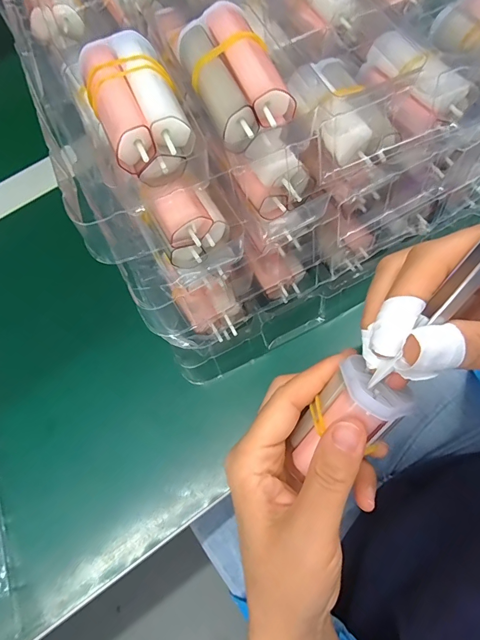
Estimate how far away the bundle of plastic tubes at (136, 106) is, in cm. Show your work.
Endpoints: (104, 37), (169, 174)
Physical span ≈ 7.1 cm
Span in the image = √((169 - 104)² + (174 - 37)²) = 152 px
Focal length ≈ 370 px
Distance from the camera = focal length × physical span / span in the image = 370 × 7.1 / 152 = 17.3 cm
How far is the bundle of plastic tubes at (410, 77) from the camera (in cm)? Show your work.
Endpoints: (371, 44), (462, 116)
Physical span ≈ 6.5 cm
Span in the image = √((462 - 371)² + (116 - 44)²) = 116 px
Distance from the camera = focal length × physical span / span in the image = 370 × 6.5 / 116 = 20.7 cm
